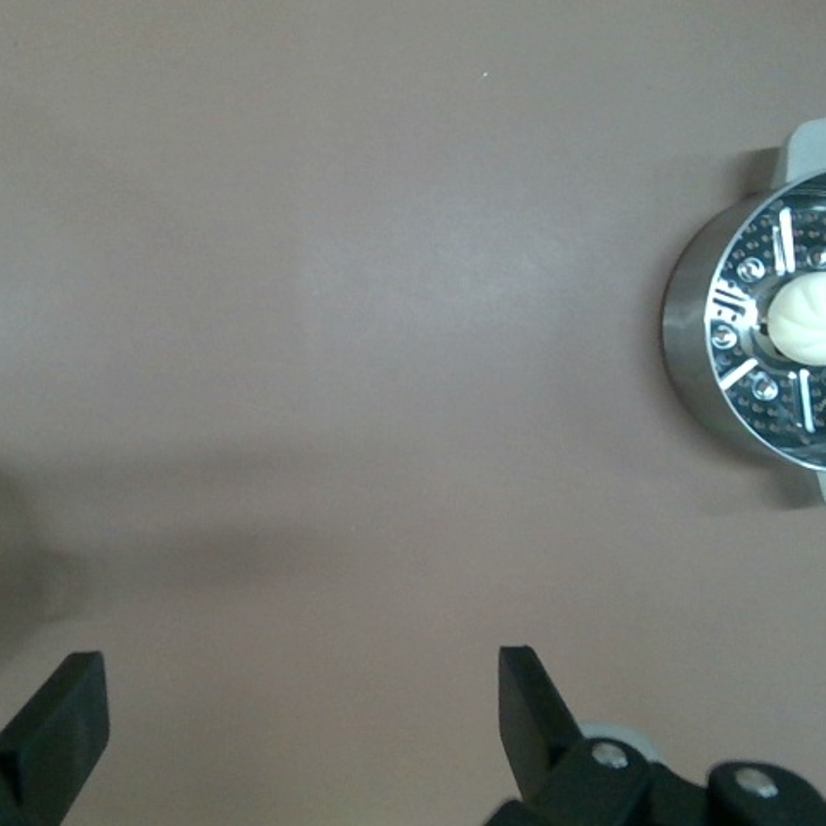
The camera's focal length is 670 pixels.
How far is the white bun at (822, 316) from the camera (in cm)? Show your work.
Actual size ≈ 7.7 cm
Endpoints: (822, 272), (822, 365)
Size in the image = 365 - 272 = 93 px
Distance = focal length × actual size / size in the image = 670 × 7.7 / 93 = 55.5 cm
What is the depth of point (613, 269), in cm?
57.7
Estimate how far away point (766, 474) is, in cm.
59.3
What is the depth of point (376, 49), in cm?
56.2
